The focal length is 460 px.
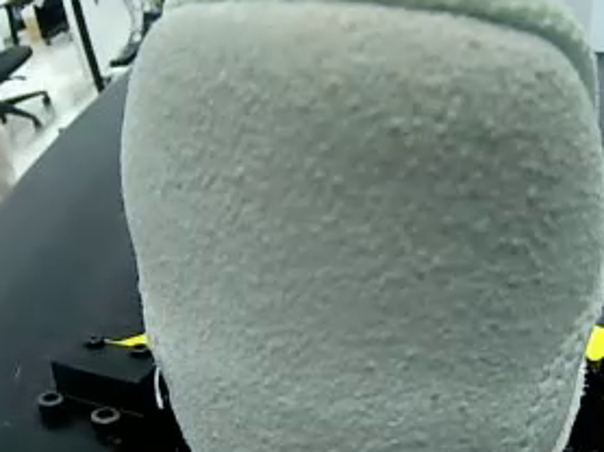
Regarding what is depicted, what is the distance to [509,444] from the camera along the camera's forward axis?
57mm

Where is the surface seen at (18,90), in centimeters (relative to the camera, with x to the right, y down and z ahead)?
(-209.0, -85.5, 275.8)

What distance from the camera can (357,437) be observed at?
0.058 m

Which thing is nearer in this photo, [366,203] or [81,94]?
[366,203]

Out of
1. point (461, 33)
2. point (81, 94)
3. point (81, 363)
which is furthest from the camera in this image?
point (81, 94)

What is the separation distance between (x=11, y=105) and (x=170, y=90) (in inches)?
110.64

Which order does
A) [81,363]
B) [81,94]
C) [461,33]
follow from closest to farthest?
[461,33] < [81,363] < [81,94]

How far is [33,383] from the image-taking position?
0.480 feet

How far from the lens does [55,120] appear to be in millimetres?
2286

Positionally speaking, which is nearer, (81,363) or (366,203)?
(366,203)

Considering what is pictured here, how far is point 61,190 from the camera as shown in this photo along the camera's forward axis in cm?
24.6

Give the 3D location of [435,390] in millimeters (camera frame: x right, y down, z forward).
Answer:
(16, 22, 55)

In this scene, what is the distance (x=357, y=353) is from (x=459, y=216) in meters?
0.021

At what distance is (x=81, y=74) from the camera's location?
2.785 metres

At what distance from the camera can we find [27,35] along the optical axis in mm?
3735

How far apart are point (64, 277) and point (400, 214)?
0.185 metres

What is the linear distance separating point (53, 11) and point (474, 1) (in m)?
4.672

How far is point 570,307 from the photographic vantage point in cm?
5.2

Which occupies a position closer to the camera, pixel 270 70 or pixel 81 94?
pixel 270 70

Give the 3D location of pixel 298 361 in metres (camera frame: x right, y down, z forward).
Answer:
(-0.001, 0.018, 0.058)

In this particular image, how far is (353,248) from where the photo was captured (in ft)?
0.171

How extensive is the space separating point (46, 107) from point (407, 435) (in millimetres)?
2956
